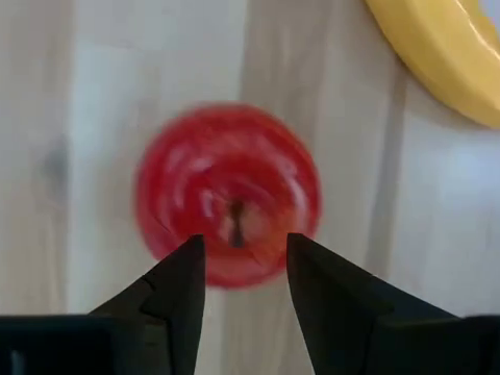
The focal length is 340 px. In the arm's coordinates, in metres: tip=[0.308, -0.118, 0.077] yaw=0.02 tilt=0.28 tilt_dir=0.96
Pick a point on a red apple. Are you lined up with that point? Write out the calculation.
Red apple: at (227, 193)
Where the gripper would land: (232, 234)
Offset right in the image ≈ -0.002 m
Offset up in the image ≈ 0.016 m
Image right, in the arm's axes = (cos(yaw), sin(yaw)) = (cos(0.02), sin(0.02)) = (1.000, 0.020)
Image up, in the arm's axes = (-sin(yaw), cos(yaw)) = (-0.020, 1.000)
Move = offset right × image right + offset up × image up = -0.002 × (1.000, 0.020) + 0.016 × (-0.020, 1.000) = (-0.002, 0.016) m
New position = tip + move = (0.308, -0.118) + (-0.002, 0.016) = (0.306, -0.102) m
Distance to move = √((-0.002)² + 0.016²) = 0.016 m
Lined up (within 0.02 m)? 0.016 < 0.02, so yes
